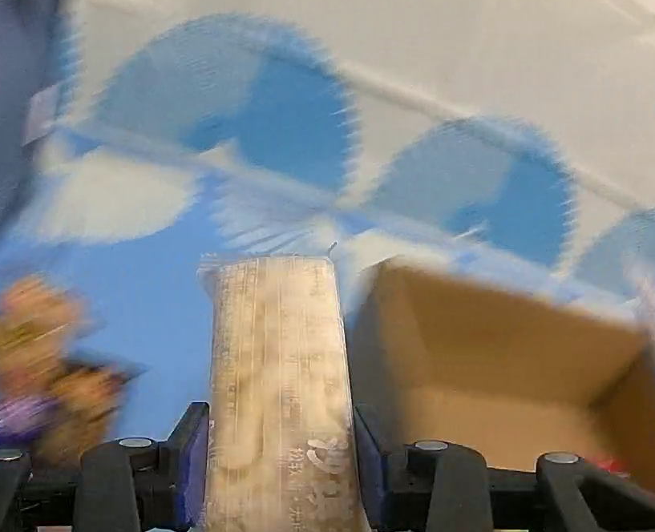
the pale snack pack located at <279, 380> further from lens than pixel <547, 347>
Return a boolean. false
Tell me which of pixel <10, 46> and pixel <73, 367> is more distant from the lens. pixel <10, 46>
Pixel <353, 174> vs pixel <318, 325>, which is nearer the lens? pixel <318, 325>
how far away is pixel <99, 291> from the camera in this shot 0.469 m
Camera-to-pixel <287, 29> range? 0.570 m
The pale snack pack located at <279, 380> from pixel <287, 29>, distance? 0.501 m
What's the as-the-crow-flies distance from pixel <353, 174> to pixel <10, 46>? 0.377 m
